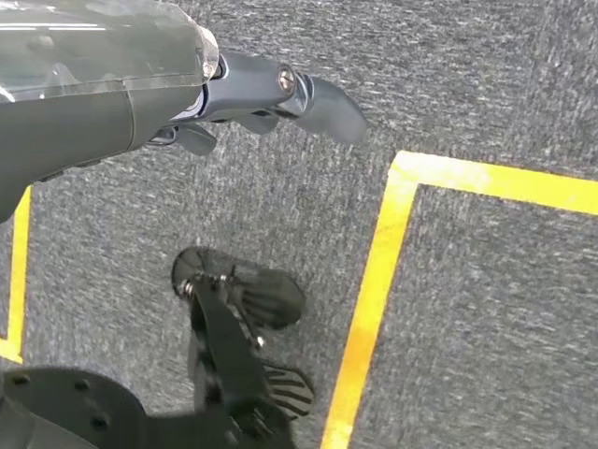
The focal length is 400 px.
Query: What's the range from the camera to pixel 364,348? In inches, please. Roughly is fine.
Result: Looks like 9 in.
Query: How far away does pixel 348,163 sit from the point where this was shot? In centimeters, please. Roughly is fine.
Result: Maybe 21 cm.
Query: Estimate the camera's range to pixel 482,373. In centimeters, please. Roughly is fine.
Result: 21 cm from the camera.
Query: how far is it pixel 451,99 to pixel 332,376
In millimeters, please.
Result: Roughly 159 mm in a straight line.
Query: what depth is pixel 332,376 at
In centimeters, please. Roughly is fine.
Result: About 23 cm.
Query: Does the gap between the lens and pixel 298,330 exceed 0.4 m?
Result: No
